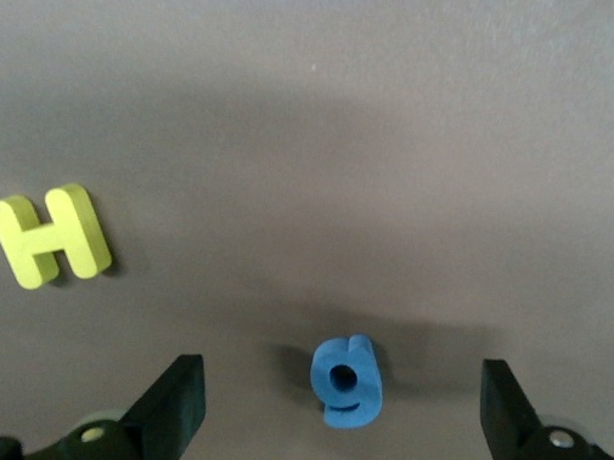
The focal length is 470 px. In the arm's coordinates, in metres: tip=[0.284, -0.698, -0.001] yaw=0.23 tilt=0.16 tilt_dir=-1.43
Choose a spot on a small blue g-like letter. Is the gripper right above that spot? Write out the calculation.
Small blue g-like letter: pixel (345, 381)
Going straight down, the gripper lands at: (343, 382)
Gap right in the image ≈ 0.000 m
Gap up in the image ≈ -0.003 m
Image right, in the arm's axes = (cos(yaw), sin(yaw)) = (cos(0.23), sin(0.23)) = (0.974, 0.228)
Image up, in the arm's axes = (-sin(yaw), cos(yaw)) = (-0.228, 0.974)
Move = gap right × image right + gap up × image up = 0.000 × (0.974, 0.228) + (-0.003) × (-0.228, 0.974) = (0.001, -0.003) m
Goal = tip + move = (0.284, -0.698) + (0.001, -0.003) = (0.285, -0.701) m
Length of the move = √(0.001² + (-0.003)²) = 0.003 m
Lined up (within 0.02 m)? 0.003 < 0.02, so yes
